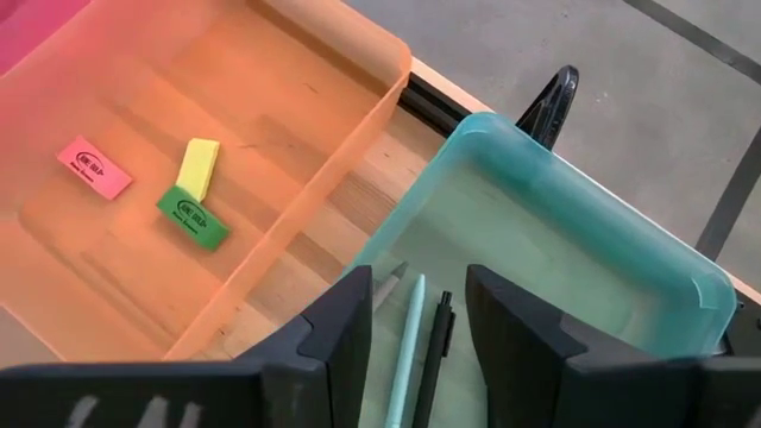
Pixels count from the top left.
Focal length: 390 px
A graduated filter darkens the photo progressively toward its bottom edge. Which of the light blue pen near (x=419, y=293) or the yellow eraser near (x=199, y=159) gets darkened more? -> The light blue pen
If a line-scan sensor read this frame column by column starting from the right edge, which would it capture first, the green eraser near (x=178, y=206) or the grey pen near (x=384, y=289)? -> The grey pen
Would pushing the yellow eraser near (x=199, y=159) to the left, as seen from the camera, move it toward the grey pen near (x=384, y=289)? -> No
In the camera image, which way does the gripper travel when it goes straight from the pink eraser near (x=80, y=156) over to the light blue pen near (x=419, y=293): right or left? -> Right
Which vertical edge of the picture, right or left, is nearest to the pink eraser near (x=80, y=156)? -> Left
